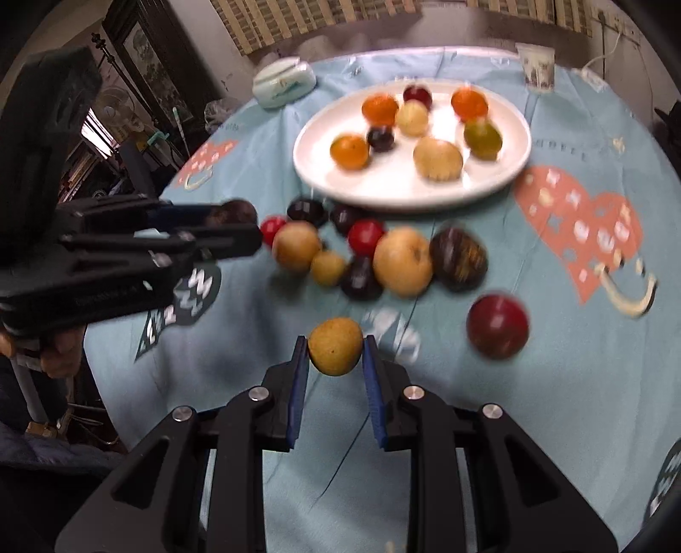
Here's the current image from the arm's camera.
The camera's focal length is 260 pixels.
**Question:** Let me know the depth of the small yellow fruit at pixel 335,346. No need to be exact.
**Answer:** 0.11 meters

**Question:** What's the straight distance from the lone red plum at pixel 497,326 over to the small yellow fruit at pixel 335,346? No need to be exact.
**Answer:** 0.09 meters

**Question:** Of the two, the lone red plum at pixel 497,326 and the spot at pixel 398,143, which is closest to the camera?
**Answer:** the lone red plum at pixel 497,326

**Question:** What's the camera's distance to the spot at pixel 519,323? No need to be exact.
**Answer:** 0.11 meters

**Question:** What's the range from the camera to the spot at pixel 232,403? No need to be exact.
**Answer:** 0.07 meters

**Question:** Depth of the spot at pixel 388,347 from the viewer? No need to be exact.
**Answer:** 0.17 meters

